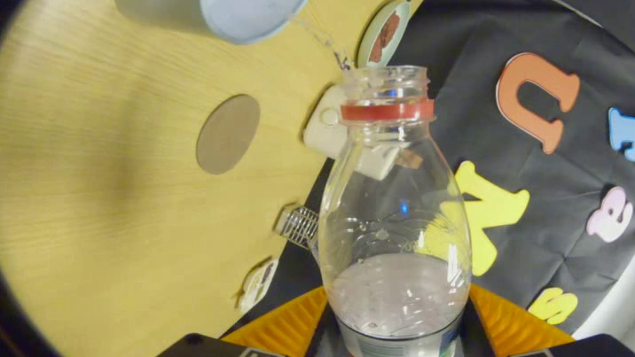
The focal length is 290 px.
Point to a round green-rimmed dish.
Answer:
[383,33]

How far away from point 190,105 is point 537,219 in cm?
100.3

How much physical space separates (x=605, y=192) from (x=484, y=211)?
0.558 m

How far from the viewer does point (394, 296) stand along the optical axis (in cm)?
9.4

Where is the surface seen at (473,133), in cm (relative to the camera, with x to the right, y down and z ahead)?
(44.8, -15.5, 75.2)

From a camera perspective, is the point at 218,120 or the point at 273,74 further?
the point at 273,74

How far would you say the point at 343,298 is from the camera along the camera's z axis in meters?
0.104

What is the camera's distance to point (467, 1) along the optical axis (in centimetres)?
70.3

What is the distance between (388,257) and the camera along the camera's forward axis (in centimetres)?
9.3

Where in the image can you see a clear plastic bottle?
[395, 224]

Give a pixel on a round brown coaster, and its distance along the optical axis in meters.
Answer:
(228, 134), 0.378 meters

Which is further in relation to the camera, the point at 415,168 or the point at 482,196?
the point at 482,196

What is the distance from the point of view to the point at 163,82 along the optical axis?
239 mm

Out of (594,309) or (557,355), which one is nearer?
(557,355)

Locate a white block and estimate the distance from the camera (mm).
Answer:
(325, 122), 497 mm

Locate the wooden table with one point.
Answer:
[89,180]

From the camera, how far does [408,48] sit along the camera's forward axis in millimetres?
759

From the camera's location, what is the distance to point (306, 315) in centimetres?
11.4

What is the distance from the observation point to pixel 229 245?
0.548 m

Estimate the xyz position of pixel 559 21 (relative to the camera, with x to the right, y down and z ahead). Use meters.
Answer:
(0.803, -0.668, 0.615)

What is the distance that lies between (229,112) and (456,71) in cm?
69.5
